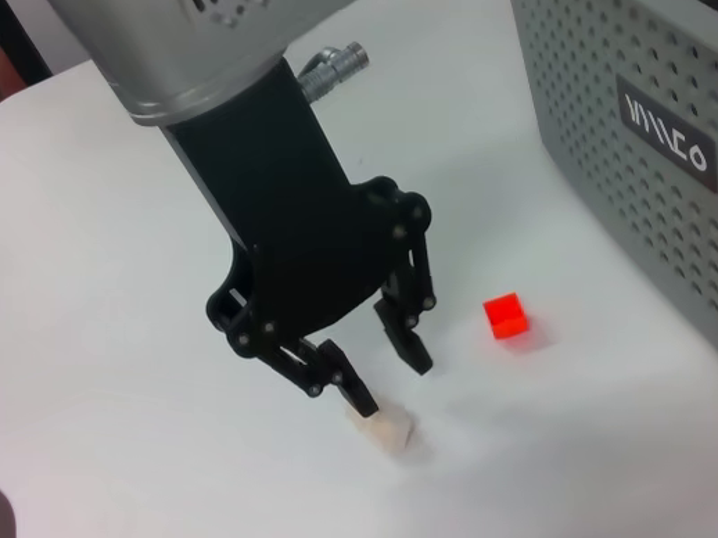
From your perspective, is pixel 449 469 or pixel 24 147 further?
pixel 24 147

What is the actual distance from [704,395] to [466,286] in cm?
12.0

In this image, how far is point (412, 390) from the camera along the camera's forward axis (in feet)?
1.23

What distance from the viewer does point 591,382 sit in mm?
349

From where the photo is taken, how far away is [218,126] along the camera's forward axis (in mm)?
225

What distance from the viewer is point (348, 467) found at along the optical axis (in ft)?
1.17

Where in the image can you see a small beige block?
(388, 431)

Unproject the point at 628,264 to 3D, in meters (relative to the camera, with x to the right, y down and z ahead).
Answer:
(0.123, -0.002, 0.383)

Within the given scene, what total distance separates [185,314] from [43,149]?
257 millimetres

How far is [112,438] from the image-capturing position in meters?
0.41

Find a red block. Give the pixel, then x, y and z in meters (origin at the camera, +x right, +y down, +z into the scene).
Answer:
(508,318), at (0.065, 0.022, 0.368)

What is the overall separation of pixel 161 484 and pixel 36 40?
61.3 centimetres

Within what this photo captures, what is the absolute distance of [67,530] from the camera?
38.4cm

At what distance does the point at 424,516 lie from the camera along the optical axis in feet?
1.09

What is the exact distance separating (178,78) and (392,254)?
9.8 cm

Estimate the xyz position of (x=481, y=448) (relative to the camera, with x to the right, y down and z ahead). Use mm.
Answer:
(50, 73, 343)

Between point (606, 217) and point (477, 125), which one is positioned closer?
point (606, 217)

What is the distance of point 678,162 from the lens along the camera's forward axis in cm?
28.2

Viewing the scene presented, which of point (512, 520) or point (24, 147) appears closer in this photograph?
point (512, 520)
